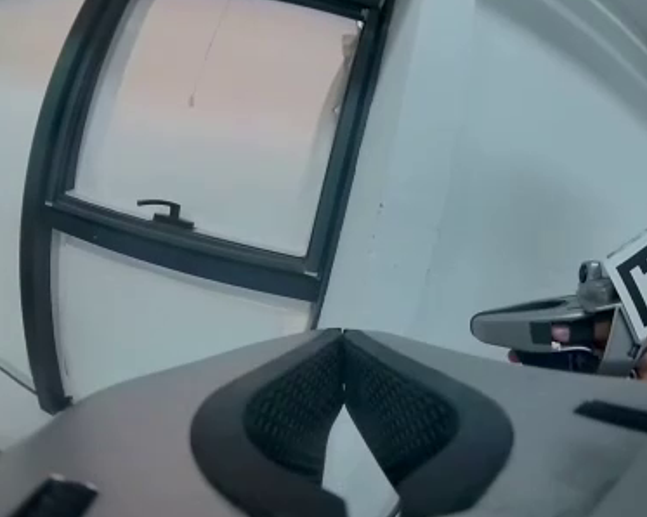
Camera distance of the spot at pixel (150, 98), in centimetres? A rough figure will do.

60

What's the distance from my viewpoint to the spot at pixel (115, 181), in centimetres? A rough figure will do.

65

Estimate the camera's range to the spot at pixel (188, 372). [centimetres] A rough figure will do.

8

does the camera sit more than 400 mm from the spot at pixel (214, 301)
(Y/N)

Y

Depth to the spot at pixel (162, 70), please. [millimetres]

575

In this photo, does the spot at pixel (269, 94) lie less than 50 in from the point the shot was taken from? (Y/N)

Y

